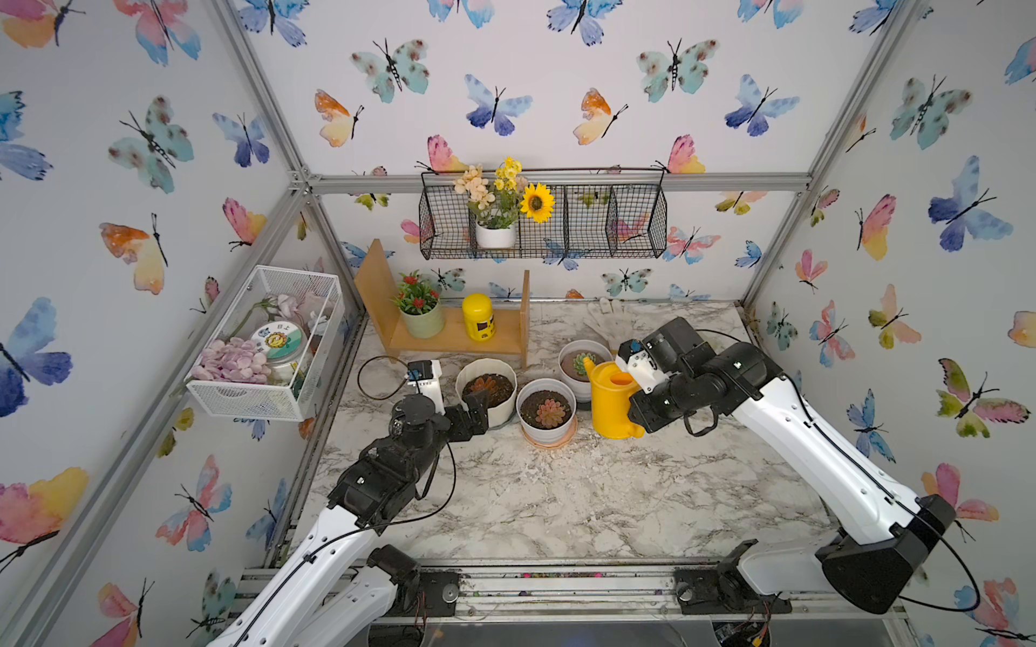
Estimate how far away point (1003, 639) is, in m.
0.575
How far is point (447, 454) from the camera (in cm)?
92.8
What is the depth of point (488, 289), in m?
1.252
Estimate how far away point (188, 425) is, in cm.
67.6
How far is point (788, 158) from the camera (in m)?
0.928
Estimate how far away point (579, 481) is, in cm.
89.2
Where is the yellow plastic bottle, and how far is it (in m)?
(478, 314), 0.977 m
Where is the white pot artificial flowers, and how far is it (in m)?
(496, 203), 0.878 m
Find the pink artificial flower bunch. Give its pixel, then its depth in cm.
(226, 359), 59.5 cm
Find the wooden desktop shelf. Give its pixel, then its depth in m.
(380, 293), 0.984 m
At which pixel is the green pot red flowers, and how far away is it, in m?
(422, 314), 0.971 m
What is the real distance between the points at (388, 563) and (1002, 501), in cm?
93.6
